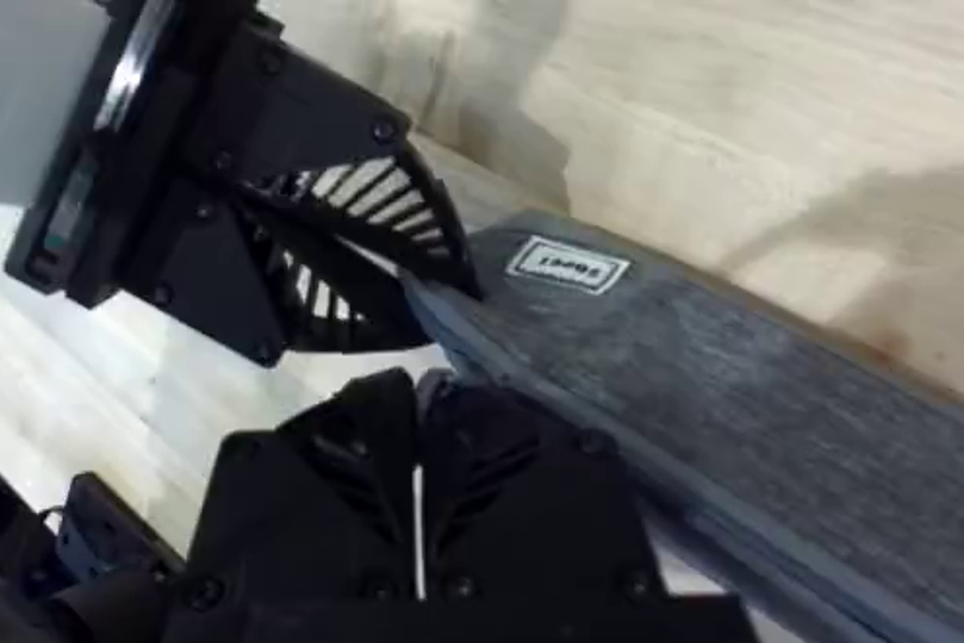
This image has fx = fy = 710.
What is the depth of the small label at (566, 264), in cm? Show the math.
Real span ≈ 3.6 cm
Edges: (515, 252), (619, 278)
Span in pixels = sqrt((619 - 515)^2 + (278 - 252)^2) = 107 px
Distance from the camera = focal length * real span / span in pixels = 710 * 3.6 / 107 = 23.9 cm
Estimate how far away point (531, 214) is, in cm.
27.9
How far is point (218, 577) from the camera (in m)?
0.115
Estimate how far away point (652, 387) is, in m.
0.204
